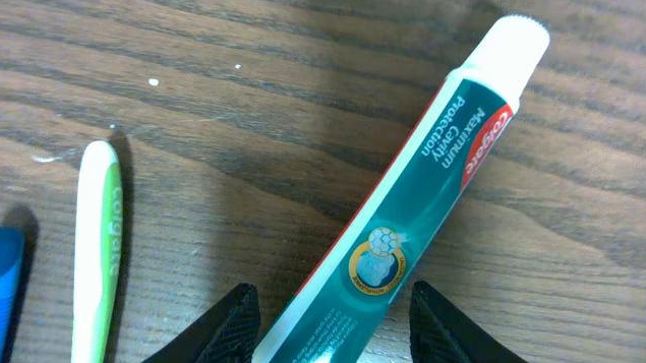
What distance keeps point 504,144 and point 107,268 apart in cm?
12.8

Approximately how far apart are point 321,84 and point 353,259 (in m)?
0.06

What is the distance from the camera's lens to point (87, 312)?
9.4 centimetres

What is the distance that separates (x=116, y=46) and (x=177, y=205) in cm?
5.5

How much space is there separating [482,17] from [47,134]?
14.6 centimetres

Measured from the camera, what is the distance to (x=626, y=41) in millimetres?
108

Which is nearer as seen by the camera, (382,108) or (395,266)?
(395,266)

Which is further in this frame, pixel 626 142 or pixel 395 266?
pixel 626 142

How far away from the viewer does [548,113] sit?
4.23 inches

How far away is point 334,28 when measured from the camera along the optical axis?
4.22 inches

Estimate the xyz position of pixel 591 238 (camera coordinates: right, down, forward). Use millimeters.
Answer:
(89, 19, 107)

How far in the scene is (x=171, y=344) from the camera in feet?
0.20

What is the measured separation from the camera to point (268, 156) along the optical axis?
0.348 ft

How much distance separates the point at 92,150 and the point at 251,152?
4.6 cm

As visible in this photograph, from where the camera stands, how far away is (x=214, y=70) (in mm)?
106

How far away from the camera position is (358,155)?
0.11 metres

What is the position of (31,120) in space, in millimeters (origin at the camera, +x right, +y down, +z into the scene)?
(-93, -20, 106)

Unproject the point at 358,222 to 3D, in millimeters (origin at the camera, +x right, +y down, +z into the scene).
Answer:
(9, 10, 84)

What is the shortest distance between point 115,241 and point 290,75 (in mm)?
73

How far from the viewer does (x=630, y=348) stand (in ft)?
0.35
